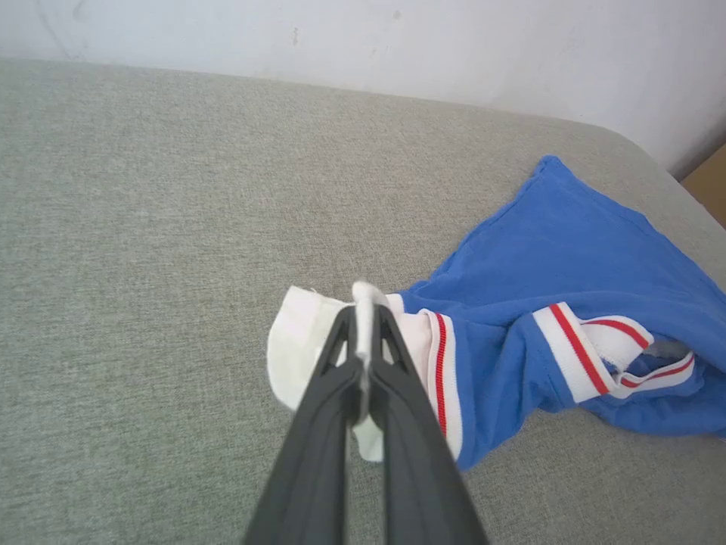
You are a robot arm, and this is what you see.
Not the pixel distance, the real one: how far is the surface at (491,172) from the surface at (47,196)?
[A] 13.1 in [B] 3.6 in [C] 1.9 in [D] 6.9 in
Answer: A
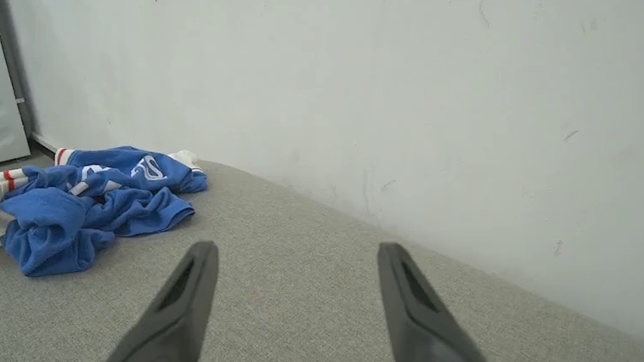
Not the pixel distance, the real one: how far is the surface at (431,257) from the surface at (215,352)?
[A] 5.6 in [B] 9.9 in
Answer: B
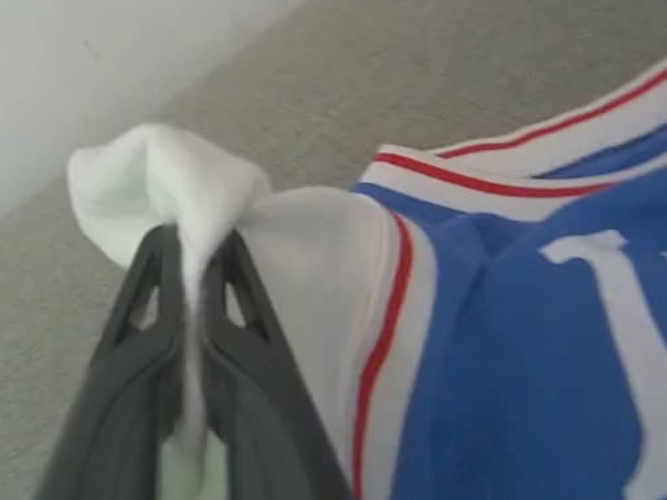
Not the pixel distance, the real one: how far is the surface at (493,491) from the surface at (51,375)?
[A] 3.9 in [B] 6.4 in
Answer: B
